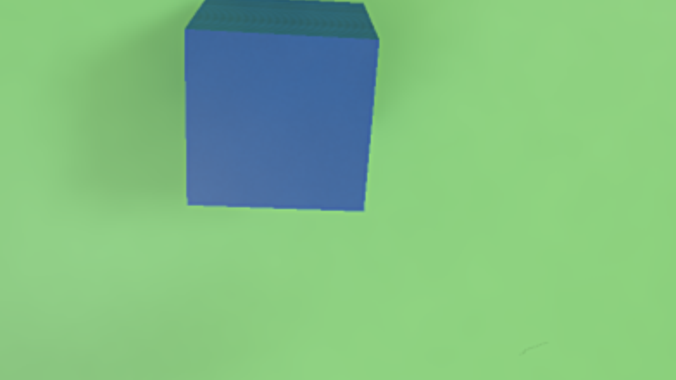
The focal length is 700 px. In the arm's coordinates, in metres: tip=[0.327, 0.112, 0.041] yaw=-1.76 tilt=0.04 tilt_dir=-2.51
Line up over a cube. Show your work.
Cube: at (278, 102)
Going straight down, the gripper lands at: (305, 207)
Gap right in the picture ≈ -0.006 m
Gap up in the picture ≈ 0.019 m
Picture right, in the arm's axes = (cos(yaw), sin(yaw)) = (cos(-1.76), sin(-1.76)) = (-0.188, -0.982)
Picture up, in the arm's axes = (-sin(yaw), cos(yaw)) = (0.982, -0.188)
Move = gap right × picture right + gap up × picture up = -0.006 × (-0.188, -0.982) + 0.019 × (0.982, -0.188) = (0.020, 0.002) m
Target = tip + move = (0.327, 0.112) + (0.020, 0.002) = (0.347, 0.114) m
Distance to move = √(0.020² + 0.002²) = 0.02010 m
Lined up before moving (within 0.02 m)? 0.02010 ≥ 0.02, so no
